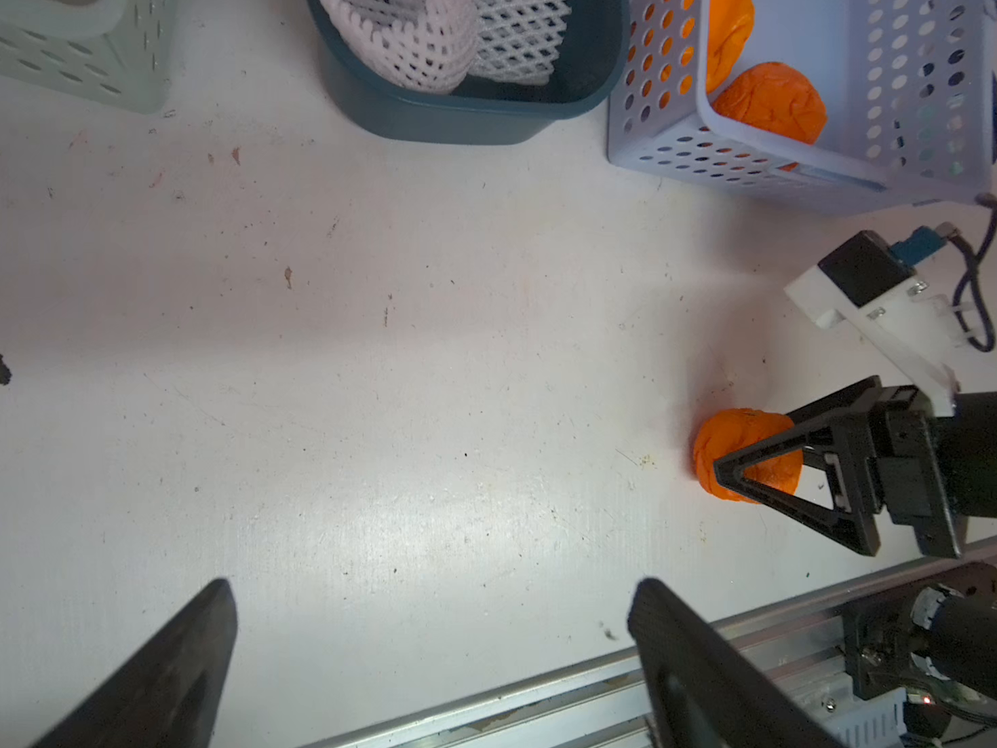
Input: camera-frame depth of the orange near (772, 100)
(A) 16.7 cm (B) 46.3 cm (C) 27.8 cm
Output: (C)
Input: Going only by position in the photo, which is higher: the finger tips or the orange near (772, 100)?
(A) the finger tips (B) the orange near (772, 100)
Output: (B)
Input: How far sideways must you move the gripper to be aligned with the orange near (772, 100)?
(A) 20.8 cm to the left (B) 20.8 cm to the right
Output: (B)
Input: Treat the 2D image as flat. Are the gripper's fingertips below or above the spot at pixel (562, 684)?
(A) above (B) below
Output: (A)
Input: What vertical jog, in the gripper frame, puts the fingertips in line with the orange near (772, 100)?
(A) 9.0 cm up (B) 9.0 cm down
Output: (A)
